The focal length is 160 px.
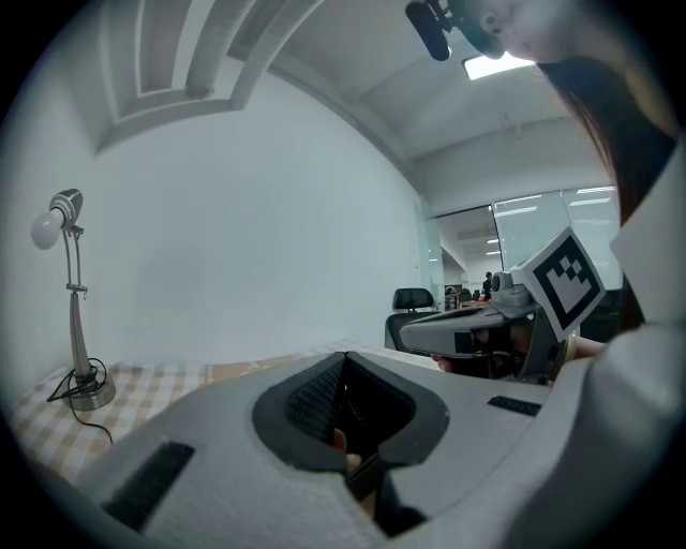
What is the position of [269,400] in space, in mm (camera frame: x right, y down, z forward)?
(-28, 49, 49)

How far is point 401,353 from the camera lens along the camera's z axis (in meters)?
0.61

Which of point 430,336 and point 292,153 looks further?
point 292,153

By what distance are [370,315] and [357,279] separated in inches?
10.45

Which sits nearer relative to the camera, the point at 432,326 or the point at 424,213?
the point at 432,326

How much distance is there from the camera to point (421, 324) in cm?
15.1

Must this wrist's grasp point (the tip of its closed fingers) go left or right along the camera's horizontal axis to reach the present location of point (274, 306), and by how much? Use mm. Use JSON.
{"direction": "left", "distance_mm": 280}

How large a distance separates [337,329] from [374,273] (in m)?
0.48

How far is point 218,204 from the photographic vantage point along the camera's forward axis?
0.48 meters

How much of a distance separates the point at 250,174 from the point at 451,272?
560.0 cm

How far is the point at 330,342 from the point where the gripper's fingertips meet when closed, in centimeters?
73.1

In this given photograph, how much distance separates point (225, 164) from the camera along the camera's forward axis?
488 mm

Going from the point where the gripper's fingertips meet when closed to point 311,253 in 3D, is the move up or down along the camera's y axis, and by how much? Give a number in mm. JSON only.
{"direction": "up", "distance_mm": 145}

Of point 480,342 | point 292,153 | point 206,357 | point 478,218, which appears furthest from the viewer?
point 478,218

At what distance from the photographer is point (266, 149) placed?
61.2cm

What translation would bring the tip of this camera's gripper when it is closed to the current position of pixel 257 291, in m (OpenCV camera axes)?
(-0.331, 0.016, 0.457)

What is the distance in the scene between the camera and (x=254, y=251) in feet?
1.87

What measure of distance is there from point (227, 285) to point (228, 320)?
0.12m

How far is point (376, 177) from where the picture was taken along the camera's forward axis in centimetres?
129.9

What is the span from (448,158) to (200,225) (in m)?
3.47

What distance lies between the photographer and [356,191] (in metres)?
1.06

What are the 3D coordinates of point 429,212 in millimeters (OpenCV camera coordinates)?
(1414, -987, 2381)

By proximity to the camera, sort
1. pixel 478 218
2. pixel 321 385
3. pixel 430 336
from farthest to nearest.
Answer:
pixel 478 218, pixel 430 336, pixel 321 385

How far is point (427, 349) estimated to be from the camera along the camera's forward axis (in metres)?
0.14

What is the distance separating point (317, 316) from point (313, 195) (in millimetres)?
617

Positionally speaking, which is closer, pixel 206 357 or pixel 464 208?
pixel 206 357

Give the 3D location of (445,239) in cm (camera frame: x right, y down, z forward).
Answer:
(262.2, -85.3, 370.1)
